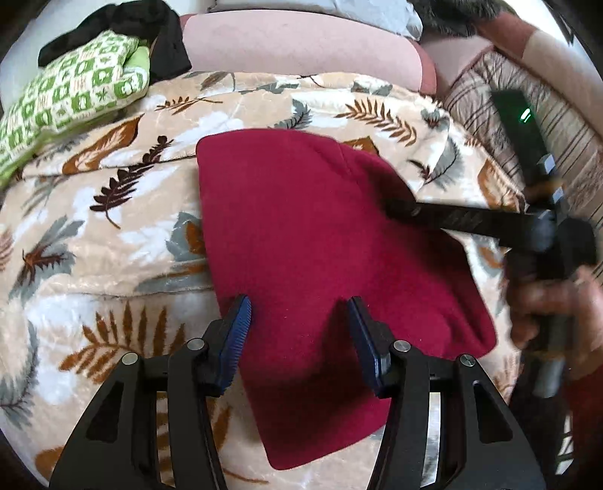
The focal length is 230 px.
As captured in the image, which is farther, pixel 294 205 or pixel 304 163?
pixel 304 163

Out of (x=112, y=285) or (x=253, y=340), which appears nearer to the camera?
(x=253, y=340)

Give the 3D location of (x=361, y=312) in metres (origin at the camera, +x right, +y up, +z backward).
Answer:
(0.030, -0.031, -0.106)

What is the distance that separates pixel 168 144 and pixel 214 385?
329 millimetres

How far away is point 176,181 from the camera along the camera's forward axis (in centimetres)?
23.8

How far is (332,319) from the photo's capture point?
0.133 metres

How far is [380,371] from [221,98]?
0.407 metres

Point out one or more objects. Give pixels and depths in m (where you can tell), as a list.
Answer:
- dark red sleeve [580,411]
- red garment [324,241]: 0.157 m

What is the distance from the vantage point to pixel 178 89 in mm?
355

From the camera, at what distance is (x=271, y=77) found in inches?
15.85

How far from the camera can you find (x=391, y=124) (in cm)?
38.3

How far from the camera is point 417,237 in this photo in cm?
16.7

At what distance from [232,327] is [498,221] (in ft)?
0.462

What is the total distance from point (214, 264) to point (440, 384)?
0.139 meters

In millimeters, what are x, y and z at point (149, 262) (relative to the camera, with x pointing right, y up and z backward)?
(-136, -13, -180)

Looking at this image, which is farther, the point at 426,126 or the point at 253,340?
the point at 426,126

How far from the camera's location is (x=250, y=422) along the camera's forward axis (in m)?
0.124

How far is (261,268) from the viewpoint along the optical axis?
14.4 cm
